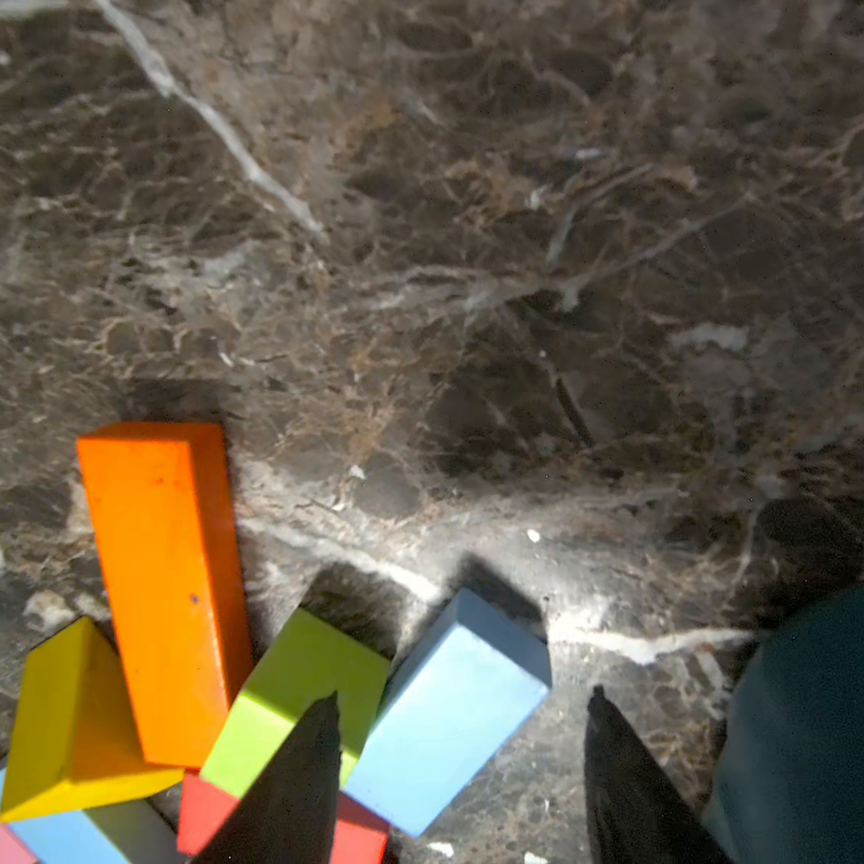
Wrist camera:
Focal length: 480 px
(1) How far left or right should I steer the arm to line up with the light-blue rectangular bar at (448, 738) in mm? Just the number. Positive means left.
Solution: +3
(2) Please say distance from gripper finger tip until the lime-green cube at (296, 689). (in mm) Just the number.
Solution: 43
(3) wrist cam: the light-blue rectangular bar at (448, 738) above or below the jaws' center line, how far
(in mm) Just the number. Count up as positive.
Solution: -28
